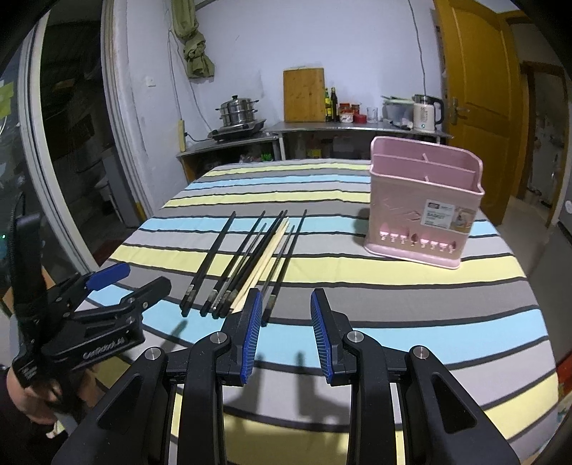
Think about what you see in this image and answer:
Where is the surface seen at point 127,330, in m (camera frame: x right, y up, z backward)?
(-0.098, -0.057, -0.104)

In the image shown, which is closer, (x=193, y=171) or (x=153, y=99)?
(x=153, y=99)

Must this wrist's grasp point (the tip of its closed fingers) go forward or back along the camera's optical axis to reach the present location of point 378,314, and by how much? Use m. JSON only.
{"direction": "forward", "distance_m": 0.071}

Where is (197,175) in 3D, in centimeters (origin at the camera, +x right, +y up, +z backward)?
(-66.4, 49.4, -155.4)

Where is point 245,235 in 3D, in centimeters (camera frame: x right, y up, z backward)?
(-6.3, 0.6, -35.4)

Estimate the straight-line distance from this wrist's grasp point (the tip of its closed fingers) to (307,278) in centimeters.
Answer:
13.2

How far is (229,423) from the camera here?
129 mm

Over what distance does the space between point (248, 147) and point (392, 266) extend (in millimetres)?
1355

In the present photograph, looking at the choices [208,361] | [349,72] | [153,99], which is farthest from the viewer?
[349,72]

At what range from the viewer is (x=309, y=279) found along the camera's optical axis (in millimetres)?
257

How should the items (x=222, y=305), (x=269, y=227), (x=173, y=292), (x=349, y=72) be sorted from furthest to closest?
(x=349, y=72) → (x=269, y=227) → (x=173, y=292) → (x=222, y=305)

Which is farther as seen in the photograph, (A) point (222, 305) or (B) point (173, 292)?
(B) point (173, 292)

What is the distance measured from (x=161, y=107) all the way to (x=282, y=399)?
160.8cm

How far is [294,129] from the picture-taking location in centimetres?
118.5

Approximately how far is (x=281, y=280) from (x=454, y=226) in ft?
0.732

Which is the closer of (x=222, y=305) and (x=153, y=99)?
(x=222, y=305)

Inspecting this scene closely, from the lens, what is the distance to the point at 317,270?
267 mm

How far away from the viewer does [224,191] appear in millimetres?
525

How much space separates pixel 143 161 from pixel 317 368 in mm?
1446

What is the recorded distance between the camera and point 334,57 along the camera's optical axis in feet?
3.867

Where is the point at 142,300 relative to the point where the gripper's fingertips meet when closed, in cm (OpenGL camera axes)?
(-11.0, -1.0, -1.0)

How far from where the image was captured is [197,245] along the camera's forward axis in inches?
13.70

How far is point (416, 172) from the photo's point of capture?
0.233 metres

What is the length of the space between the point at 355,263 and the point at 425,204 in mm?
113

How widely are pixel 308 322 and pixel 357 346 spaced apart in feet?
0.473

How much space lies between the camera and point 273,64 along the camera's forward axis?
1.295m

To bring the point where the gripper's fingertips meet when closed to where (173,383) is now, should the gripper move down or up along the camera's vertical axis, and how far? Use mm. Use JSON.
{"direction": "down", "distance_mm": 18}
